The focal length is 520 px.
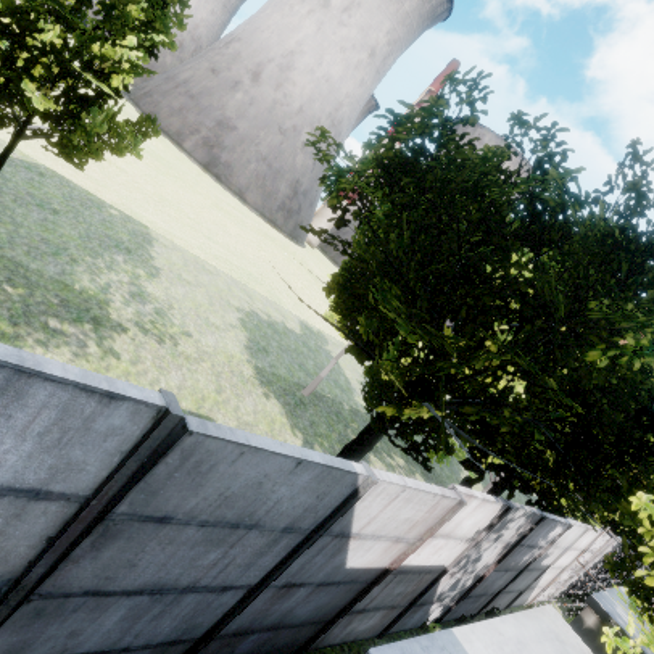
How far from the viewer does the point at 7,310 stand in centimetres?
986

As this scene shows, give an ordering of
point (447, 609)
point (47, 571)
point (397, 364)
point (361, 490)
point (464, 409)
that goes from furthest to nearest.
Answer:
point (447, 609) > point (397, 364) > point (464, 409) > point (361, 490) > point (47, 571)

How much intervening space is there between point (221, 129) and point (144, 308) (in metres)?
58.8

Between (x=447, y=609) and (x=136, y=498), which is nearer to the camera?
(x=136, y=498)

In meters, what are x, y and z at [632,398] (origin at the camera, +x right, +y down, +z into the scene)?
(5.00, 1.11, 9.20)

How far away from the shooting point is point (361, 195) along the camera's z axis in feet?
36.2

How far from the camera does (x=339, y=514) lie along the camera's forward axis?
6019 mm

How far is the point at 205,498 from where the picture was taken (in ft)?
14.6

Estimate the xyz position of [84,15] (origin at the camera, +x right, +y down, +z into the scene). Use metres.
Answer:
(-5.27, -6.77, 10.05)

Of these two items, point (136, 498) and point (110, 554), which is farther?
point (110, 554)

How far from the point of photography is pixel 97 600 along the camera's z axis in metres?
4.60

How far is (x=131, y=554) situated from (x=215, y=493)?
83 cm

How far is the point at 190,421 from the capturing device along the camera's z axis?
382 cm

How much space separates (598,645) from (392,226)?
8629 mm

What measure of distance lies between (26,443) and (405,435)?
29.7 ft

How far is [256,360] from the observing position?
19.4 metres

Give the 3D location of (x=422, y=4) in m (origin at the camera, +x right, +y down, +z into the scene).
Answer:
(14.32, -48.41, 73.03)

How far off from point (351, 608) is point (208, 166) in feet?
214

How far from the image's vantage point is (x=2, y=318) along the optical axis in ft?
31.4

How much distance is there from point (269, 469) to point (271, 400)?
496 inches

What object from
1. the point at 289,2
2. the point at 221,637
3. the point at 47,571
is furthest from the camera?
the point at 289,2

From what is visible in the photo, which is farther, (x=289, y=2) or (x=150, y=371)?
(x=289, y=2)

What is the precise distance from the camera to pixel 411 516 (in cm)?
749
